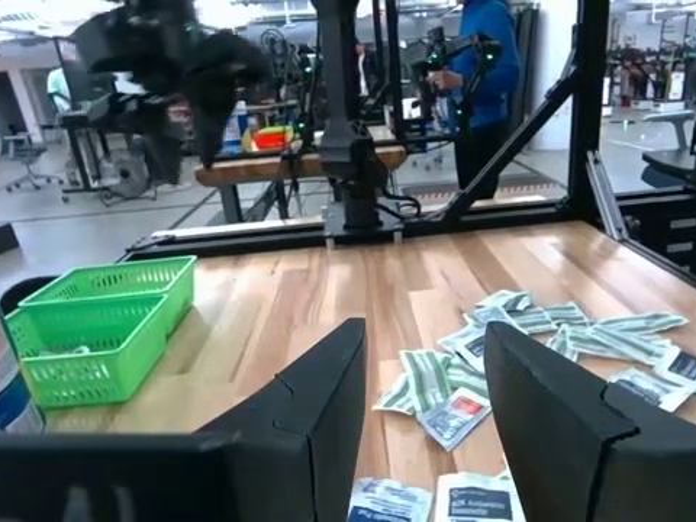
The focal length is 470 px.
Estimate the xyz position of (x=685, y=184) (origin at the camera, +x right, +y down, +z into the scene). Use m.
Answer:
(0.614, -0.139, 0.799)

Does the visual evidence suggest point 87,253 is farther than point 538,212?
Yes

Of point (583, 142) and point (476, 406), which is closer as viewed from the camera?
point (476, 406)

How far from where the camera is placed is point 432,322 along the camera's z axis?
19.45 inches

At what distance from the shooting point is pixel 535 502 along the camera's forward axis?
7.7cm

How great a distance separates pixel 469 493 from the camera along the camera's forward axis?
283 millimetres

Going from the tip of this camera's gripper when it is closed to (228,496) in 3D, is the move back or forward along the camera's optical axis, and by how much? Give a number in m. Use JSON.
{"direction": "back", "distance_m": 0.072}

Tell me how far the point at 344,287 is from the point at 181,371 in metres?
0.22

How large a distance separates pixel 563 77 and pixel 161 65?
0.57 m

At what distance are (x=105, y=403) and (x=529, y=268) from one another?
492mm

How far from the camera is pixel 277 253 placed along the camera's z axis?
76.5 cm

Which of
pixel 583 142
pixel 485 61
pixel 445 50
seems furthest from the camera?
pixel 445 50

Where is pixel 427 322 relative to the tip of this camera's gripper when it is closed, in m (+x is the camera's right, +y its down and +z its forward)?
(0.065, 0.045, 0.388)

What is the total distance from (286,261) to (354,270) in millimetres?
121

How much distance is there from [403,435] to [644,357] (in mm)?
223

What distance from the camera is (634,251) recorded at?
0.61m

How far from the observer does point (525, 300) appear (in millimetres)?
503

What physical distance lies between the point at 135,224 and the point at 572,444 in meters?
4.54

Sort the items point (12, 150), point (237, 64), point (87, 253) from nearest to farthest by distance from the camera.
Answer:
point (237, 64), point (87, 253), point (12, 150)

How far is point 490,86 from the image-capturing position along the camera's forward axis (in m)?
1.93

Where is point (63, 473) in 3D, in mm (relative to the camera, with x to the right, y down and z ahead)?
(-21, 16, 36)

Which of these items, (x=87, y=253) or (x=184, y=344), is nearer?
(x=184, y=344)

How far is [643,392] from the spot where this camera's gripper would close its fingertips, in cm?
32.1

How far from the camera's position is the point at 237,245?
0.79m

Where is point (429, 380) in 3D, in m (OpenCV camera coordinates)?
(0.071, 0.103, 0.399)

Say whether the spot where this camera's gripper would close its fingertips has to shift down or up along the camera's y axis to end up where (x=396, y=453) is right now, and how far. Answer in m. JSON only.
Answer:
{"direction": "down", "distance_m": 0.115}

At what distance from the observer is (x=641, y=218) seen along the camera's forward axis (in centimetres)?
75.4
